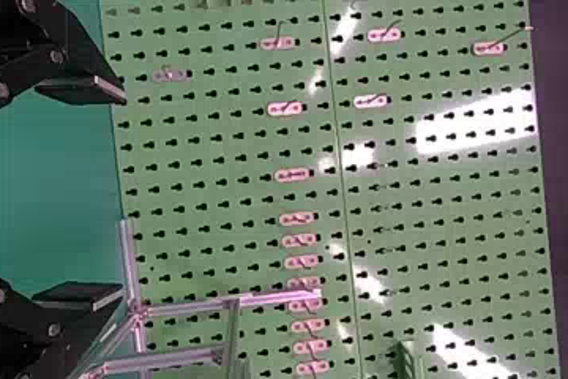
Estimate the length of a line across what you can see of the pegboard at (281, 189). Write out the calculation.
Physical size: about 99.6 cm
Edge pixels: (122, 189), (541, 189)
Size in the image = 541 - 122 = 419 px
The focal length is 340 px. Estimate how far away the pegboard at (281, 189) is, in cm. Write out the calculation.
Distance = focal length * physical size / size in the image = 340 * 99.6 / 419 = 80.8 cm
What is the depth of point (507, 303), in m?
0.82
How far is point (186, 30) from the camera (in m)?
0.77
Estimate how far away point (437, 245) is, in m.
0.81
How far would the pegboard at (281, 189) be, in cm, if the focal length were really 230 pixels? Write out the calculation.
Distance = focal length * physical size / size in the image = 230 * 99.6 / 419 = 54.7 cm
